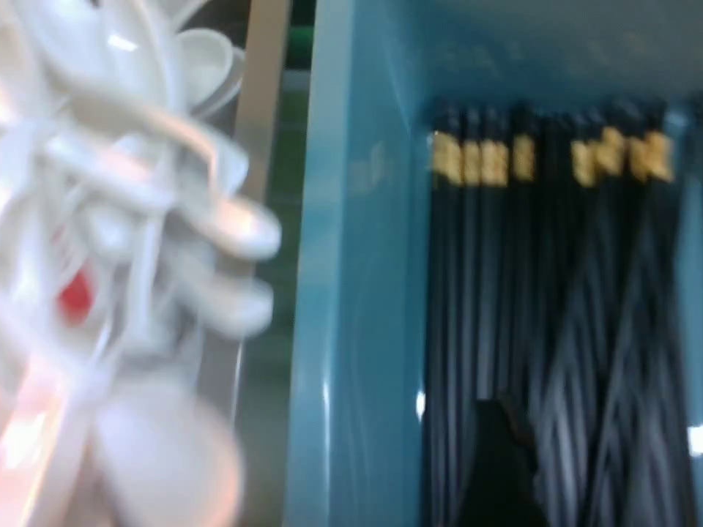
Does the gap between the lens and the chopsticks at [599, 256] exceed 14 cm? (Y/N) Y
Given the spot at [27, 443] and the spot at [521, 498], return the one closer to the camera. spot at [521, 498]
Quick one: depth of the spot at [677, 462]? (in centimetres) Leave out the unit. 25.4
